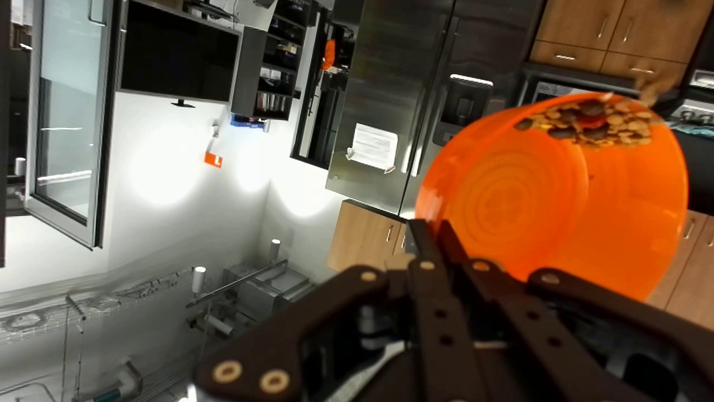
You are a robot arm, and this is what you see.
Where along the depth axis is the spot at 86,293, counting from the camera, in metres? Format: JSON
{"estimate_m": 3.38}
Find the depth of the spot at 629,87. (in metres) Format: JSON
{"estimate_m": 1.90}
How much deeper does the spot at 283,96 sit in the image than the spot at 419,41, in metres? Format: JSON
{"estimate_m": 2.09}
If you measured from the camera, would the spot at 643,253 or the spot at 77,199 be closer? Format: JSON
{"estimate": "spot at 643,253"}
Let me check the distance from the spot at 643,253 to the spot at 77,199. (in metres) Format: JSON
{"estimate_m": 3.53}
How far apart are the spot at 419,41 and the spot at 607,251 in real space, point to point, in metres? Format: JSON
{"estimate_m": 2.30}
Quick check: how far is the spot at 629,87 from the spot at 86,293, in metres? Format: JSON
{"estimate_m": 4.01}
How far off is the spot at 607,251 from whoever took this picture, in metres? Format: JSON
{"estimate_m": 0.21}
